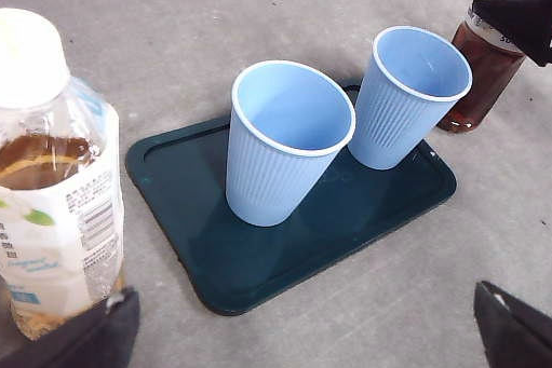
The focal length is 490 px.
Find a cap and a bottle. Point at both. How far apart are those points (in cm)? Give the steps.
Cap: at (9, 50), depth ~ 15.4 cm
Bottle: at (39, 196), depth ~ 17.6 cm
Difference across the image ~ 4.7 cm
Depth difference = 17.6 - 15.4 = 2.2 cm
Distance = sqrt(difference across the image**2 + depth difference**2) = sqrt(4.7**2 + 2.2**2) = 5.2 cm
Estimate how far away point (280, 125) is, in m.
0.373
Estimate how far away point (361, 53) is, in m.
0.554
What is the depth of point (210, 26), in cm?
50.9
